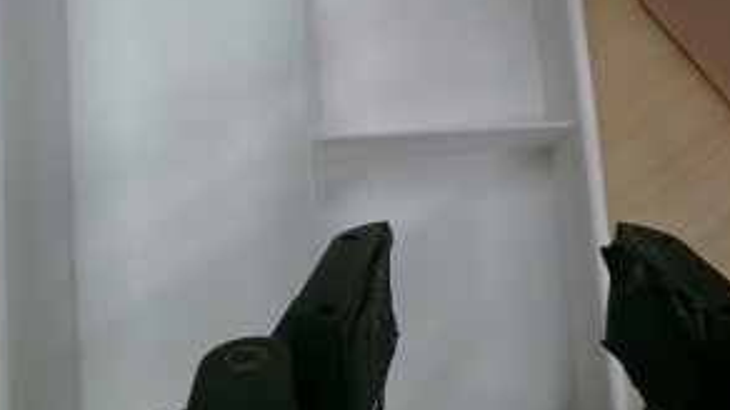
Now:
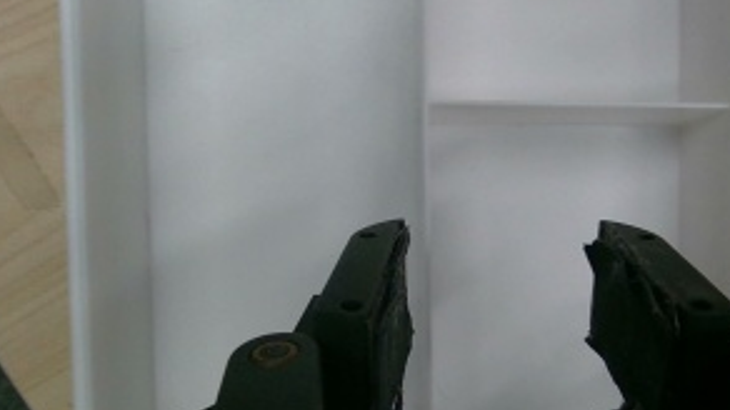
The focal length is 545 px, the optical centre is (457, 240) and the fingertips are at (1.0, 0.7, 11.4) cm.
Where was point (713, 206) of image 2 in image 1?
[577, 213]
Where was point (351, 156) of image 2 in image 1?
[257, 195]
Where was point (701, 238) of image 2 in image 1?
[573, 244]
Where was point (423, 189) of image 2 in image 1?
[321, 218]
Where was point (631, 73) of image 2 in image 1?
[499, 103]
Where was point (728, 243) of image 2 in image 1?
[588, 250]
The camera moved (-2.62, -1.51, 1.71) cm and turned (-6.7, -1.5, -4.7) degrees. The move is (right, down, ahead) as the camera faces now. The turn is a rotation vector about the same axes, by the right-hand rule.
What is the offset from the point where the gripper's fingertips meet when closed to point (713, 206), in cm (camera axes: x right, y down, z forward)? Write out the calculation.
Same point in image 1: (577, 213)
Lens distortion: small
Corrected for the turn = (577, 213) rotated by (6.7, 1.5, 4.7) degrees = (598, 159)
Disparity in x = 598 - 713 = -115 px
Pixels from centre = 598 - 457 = 141 px
Depth = (focal length * move right - pixels from centre * move ahead) / disparity = (545 * (-2.62) - 141 * 1.71) / (-115) = (-1427.9 - 241.11) / (-115) = -1669.01 / (-115) = 14.5 cm
Right of the camera = (x - centre x) * depth / focal length = (713 - 457) * 14.5 / 545 = 6.8 cm
Down from the camera = (y - centre y) * depth / focal length = (206 - 240) * 14.5 / 545 = -0.9 cm
Offset = (right, down, depth) - fingertips = (6.8, -0.9, 14.5) - (1.0, 0.7, 11.4) = (5.8, -1.6, 3.1) cm
Between the fingers? no
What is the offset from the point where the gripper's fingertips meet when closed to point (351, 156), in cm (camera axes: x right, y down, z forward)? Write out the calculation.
Same point in image 1: (257, 195)
Lens distortion: small
Corrected for the turn = (257, 195) rotated by (6.7, 1.5, 4.7) degrees = (277, 115)
Disparity in x = 277 - 351 = -74 px
Pixels from centre = 277 - 457 = -180 px
Depth = (focal length * move right - pixels from centre * move ahead) / disparity = (545 * (-2.62) - (-180) * 1.71) / (-74) = (-1427.9 - (-307.8)) / (-74) = -1120.1 / (-74) = 15.1 cm
Right of the camera = (x - centre x) * depth / focal length = (351 - 457) * 15.1 / 545 = -2.9 cm
Down from the camera = (y - centre y) * depth / focal length = (156 - 240) * 15.1 / 545 = -2.3 cm
Offset = (right, down, depth) - fingertips = (-2.9, -2.3, 15.1) - (1.0, 0.7, 11.4) = (-3.9, -3.0, 3.7) cm
Between the fingers? no
